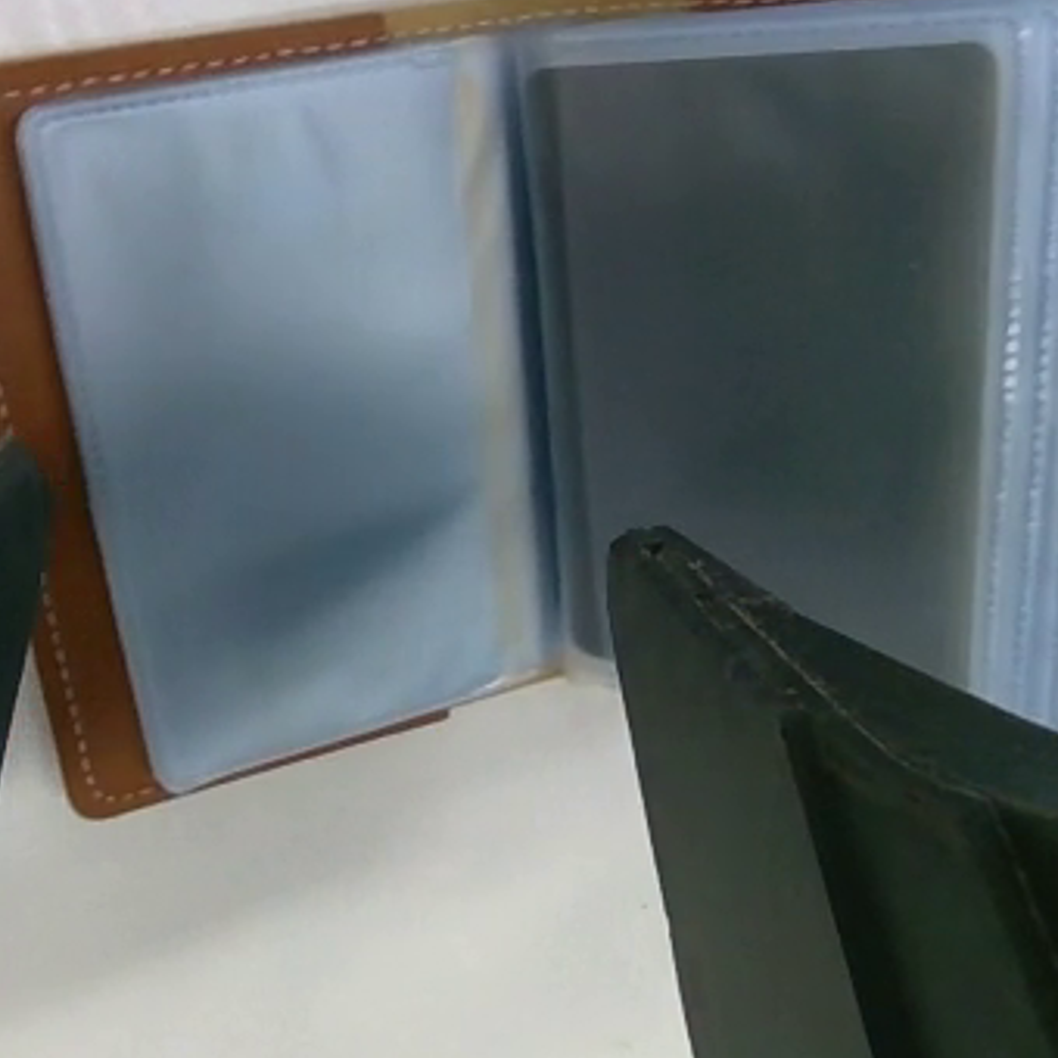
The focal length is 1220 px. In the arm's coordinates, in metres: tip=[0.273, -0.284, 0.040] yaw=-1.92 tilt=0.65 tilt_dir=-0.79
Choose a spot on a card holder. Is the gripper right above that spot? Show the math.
Card holder: pixel (331, 346)
Where the gripper would land: (285, 508)
Error right in the image ≈ 0.007 m
Error up in the image ≈ 0.022 m
Image right, in the arm's axes = (cos(yaw), sin(yaw)) = (cos(-1.92), sin(-1.92)) = (-0.342, -0.940)
Image up, in the arm's axes = (-sin(yaw), cos(yaw)) = (0.940, -0.342)
Move = error right × image right + error up × image up = 0.007 × (-0.342, -0.940) + 0.022 × (0.940, -0.342) = (0.018, -0.014) m
Goal = tip + move = (0.273, -0.284) + (0.018, -0.014) = (0.291, -0.298) m
Length of the move = √(0.018² + (-0.014)²) = 0.023 m
Lined up (within 0.02 m)? 0.023 ≥ 0.02, so no
